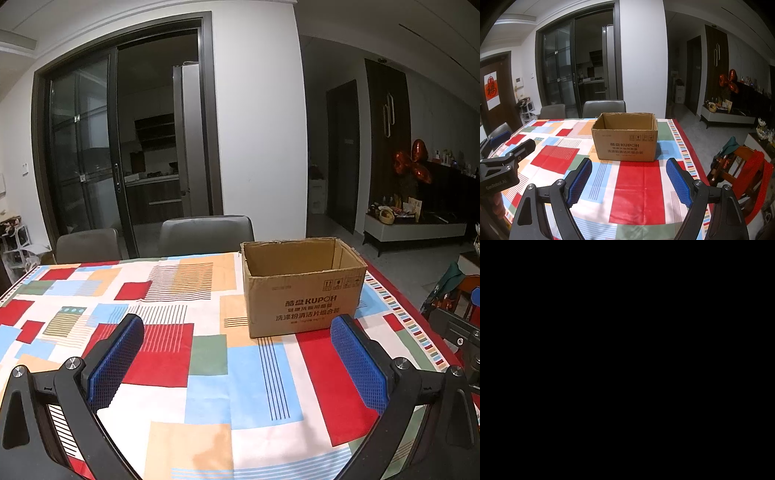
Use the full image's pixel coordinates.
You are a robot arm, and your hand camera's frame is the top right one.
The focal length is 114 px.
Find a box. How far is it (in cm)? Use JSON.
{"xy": [626, 136], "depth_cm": 38.1}
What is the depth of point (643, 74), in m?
1.328
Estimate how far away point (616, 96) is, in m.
1.600
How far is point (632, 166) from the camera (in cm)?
42.4
